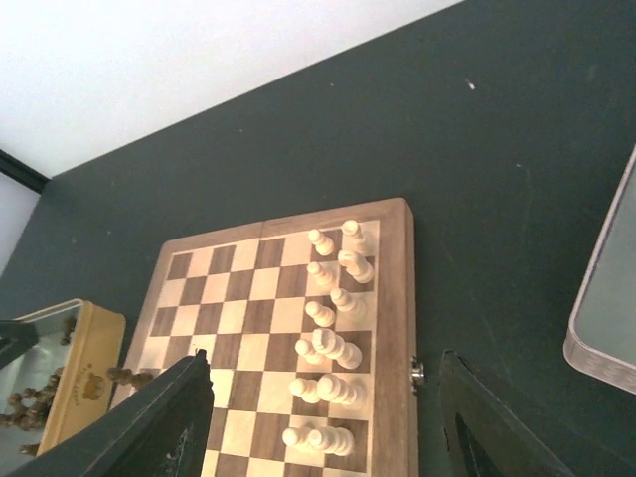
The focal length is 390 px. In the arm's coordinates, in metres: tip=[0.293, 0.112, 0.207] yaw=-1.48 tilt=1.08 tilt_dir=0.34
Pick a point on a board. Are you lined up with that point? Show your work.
Board: pixel (231, 290)
Going straight down, the gripper lands at: (458, 443)
Gap right in the image: about -0.180 m
Gap up in the image: about 0.134 m
Image right, in the arm's axes = (cos(yaw), sin(yaw)) = (cos(-1.48), sin(-1.48)) = (0.091, -0.996)
Image up, in the arm's axes = (-sin(yaw), cos(yaw)) = (0.996, 0.091)
Move = gap right * image right + gap up * image up = -0.180 * (0.091, -0.996) + 0.134 * (0.996, 0.091) = (0.117, 0.191) m
New position = tip + move = (0.293, 0.112) + (0.117, 0.191) = (0.410, 0.303) m
Length of the move = sqrt(0.117^2 + 0.191^2) = 0.224 m
Lined up (within 0.02 m)? 0.224 >= 0.02, so no
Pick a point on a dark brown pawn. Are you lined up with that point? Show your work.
Dark brown pawn: pixel (27, 449)
Going straight down, the gripper lands at: (458, 443)
Gap right in the image: about -0.405 m
Gap up in the image: about 0.006 m
Image right, in the arm's axes = (cos(yaw), sin(yaw)) = (cos(-1.48), sin(-1.48)) = (0.091, -0.996)
Image up, in the arm's axes = (-sin(yaw), cos(yaw)) = (0.996, 0.091)
Move = gap right * image right + gap up * image up = -0.405 * (0.091, -0.996) + 0.006 * (0.996, 0.091) = (-0.031, 0.404) m
New position = tip + move = (0.293, 0.112) + (-0.031, 0.404) = (0.262, 0.516) m
Length of the move = sqrt((-0.031)^2 + 0.404^2) = 0.405 m
Lined up (within 0.02 m)? 0.405 >= 0.02, so no
